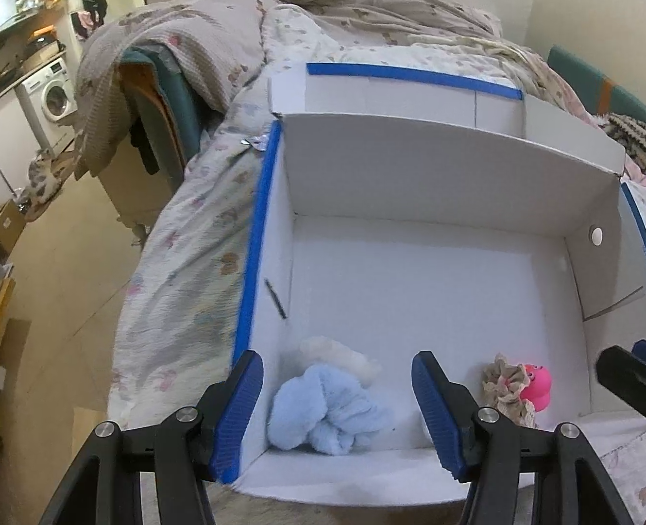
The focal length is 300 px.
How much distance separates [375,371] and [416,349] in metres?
0.048

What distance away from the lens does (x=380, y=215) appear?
0.928 feet

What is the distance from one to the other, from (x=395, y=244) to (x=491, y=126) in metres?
0.277

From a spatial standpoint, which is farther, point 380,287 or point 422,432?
point 380,287

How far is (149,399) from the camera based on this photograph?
0.700ft

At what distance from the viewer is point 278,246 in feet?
0.688

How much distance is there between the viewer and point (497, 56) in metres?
0.705

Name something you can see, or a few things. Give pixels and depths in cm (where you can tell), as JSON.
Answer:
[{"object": "washing machine", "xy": [52, 92]}, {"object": "beige lace scrunchie", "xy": [506, 386]}, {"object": "light blue fluffy cloth", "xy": [326, 413], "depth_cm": 17.7}, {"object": "pink rubber toy", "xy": [535, 383], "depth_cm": 17.8}, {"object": "white cardboard box", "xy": [428, 281], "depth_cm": 26.0}, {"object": "rumpled blanket", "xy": [350, 0]}]

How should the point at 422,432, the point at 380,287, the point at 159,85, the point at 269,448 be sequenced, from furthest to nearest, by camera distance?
the point at 159,85 → the point at 380,287 → the point at 422,432 → the point at 269,448

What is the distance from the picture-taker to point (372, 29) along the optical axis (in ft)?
3.098

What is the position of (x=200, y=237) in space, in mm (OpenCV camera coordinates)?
(-138, -29, 316)

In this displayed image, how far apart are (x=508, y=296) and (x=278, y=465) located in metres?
0.248

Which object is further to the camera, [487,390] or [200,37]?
[200,37]

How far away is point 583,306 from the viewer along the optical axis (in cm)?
23.6

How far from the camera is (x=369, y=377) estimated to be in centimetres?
20.2

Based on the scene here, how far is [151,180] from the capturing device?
2.315 feet

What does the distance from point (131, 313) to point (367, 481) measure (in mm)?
274

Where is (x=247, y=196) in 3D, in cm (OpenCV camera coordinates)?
(-9.5, -8.3, 36.2)
